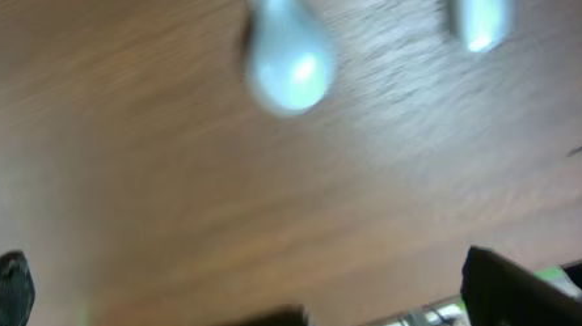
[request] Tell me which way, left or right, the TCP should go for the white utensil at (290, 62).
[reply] right
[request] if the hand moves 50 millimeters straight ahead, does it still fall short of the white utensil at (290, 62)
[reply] yep
